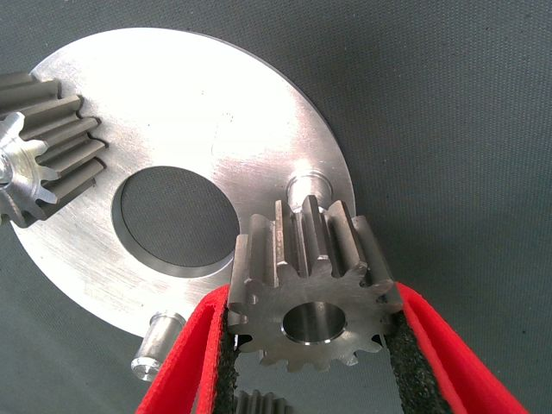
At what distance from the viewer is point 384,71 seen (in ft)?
0.34

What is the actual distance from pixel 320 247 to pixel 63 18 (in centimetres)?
10.8

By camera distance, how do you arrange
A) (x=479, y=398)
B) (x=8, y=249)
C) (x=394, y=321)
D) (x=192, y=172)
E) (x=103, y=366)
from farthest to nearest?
(x=103, y=366) > (x=8, y=249) > (x=192, y=172) > (x=394, y=321) > (x=479, y=398)

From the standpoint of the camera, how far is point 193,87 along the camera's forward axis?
10.5cm

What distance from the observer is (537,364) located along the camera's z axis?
164 mm

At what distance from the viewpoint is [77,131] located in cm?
10.0

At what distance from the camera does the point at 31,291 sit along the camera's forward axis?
0.16 metres

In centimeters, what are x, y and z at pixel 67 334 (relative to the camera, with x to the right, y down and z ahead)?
(-11.2, 6.4, 17.5)

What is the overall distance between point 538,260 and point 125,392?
8.81 inches

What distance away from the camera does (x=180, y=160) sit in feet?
0.38

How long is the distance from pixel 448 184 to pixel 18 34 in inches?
6.12

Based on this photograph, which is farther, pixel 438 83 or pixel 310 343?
pixel 438 83

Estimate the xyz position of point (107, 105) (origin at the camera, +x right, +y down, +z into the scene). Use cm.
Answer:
(-5.7, -3.6, 10.9)

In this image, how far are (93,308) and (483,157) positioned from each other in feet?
0.58

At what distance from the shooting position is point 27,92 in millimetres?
94

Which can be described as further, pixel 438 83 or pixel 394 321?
pixel 438 83

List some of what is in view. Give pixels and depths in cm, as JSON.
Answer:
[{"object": "bare carrier pin", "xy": [307, 186], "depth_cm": 11.1}]

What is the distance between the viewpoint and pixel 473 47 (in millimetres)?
100
